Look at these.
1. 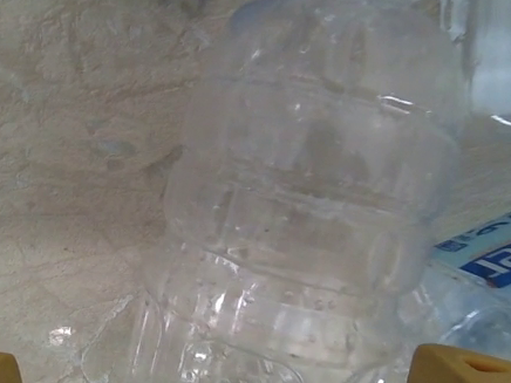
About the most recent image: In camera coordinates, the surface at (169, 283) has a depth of 5.7 in.
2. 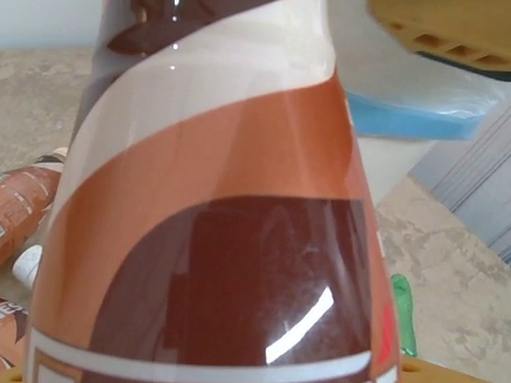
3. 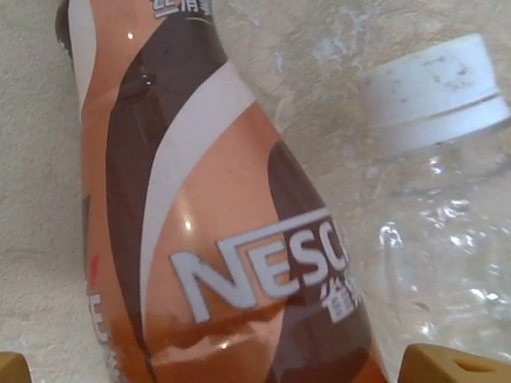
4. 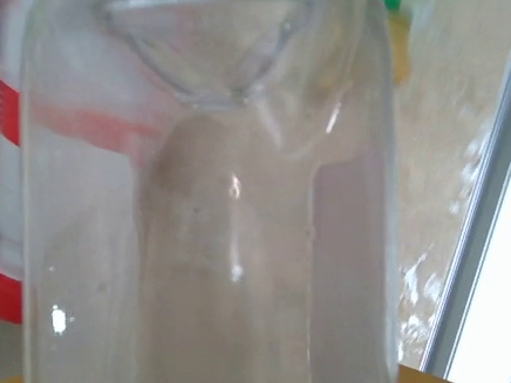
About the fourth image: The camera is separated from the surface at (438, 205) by 6.3 in.
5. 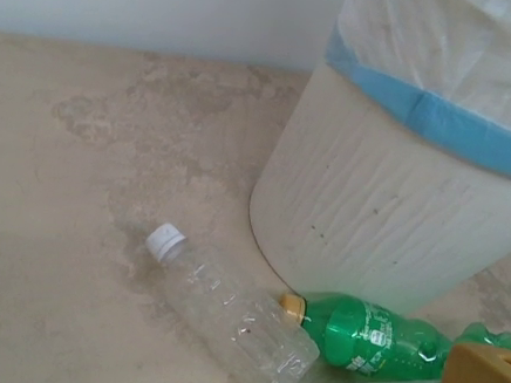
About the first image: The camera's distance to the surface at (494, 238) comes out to 5.3 in.
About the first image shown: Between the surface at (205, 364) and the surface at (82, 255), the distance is 2.1 in.
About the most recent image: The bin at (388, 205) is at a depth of 13.8 in.
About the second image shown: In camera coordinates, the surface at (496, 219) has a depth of 28.9 in.
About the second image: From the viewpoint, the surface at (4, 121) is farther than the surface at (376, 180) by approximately 5.6 in.
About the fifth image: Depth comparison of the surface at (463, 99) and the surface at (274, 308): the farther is the surface at (274, 308).
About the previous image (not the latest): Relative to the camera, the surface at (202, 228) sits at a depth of 2.5 in.
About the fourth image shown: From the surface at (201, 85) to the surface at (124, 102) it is 0.5 in.
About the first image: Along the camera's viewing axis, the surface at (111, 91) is 5.2 in out.
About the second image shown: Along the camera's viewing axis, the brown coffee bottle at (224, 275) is 1.8 in out.
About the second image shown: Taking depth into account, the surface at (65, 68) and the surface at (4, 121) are 5.5 in apart.
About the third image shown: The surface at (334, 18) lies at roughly 5.8 in from the camera.
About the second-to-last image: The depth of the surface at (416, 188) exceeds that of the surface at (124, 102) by 3.6 in.
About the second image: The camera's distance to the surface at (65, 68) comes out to 22.9 in.
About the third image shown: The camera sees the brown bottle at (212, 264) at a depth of 3.0 in.
